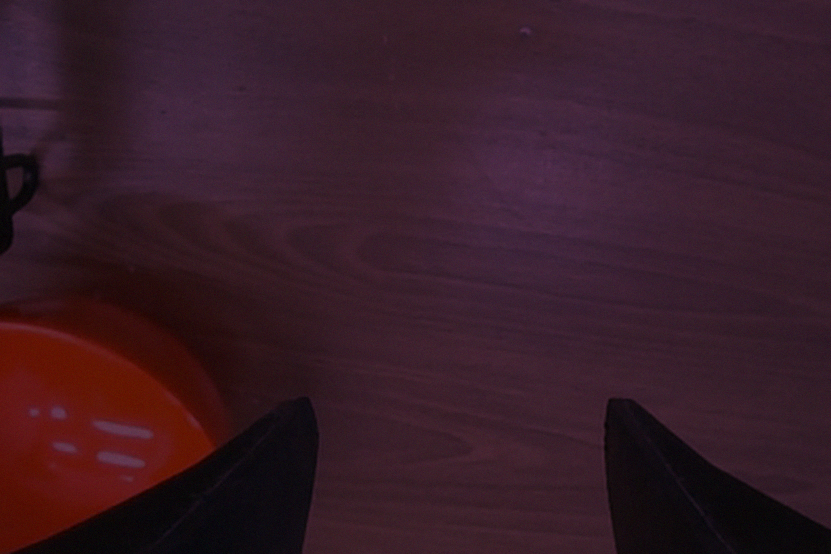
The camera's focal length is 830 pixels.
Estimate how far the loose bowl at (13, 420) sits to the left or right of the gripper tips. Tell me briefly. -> Just about 15.3 cm left.
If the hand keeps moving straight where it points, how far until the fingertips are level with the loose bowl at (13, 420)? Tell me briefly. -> Approx. 6.8 cm.
